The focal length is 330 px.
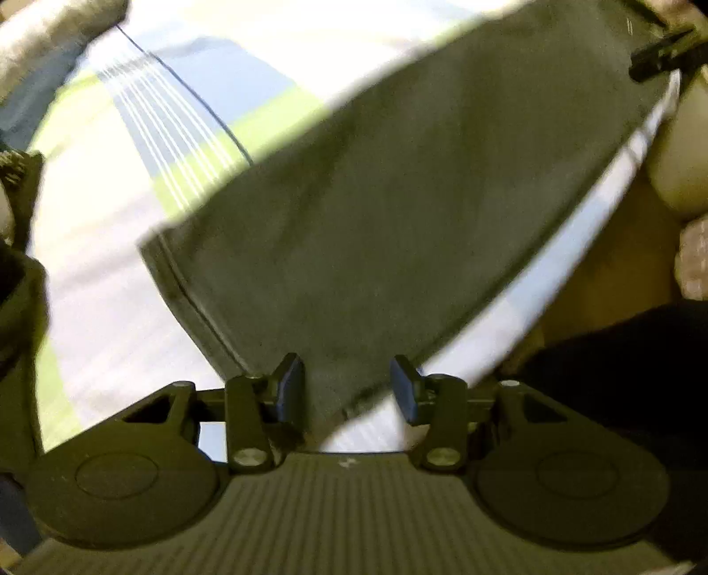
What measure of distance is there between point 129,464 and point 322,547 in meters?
0.043

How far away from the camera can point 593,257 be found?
783 millimetres

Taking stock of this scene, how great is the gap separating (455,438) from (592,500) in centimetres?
3.6

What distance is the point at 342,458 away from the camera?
6.4cm

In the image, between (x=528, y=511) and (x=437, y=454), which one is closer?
(x=528, y=511)

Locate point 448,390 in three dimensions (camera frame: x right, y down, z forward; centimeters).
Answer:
(3.0, 2.9, 9.5)

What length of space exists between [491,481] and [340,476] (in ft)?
0.096

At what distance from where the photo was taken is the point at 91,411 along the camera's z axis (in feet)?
0.545

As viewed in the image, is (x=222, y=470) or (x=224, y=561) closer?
(x=224, y=561)

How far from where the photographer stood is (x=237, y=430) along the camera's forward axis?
72 millimetres

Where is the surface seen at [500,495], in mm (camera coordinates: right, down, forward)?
(27, 37, 47)

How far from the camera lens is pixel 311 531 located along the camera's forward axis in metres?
0.043

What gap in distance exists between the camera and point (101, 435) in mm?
57

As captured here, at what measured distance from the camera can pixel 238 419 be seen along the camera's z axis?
0.255ft

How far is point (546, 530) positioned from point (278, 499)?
47 millimetres

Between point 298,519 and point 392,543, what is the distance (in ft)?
0.054

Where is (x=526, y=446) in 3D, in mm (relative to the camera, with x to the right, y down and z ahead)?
(39, 33, 60)

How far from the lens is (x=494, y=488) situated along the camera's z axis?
0.049 meters

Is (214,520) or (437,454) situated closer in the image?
(214,520)

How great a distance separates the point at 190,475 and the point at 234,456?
12 millimetres

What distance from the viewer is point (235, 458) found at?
0.062 meters
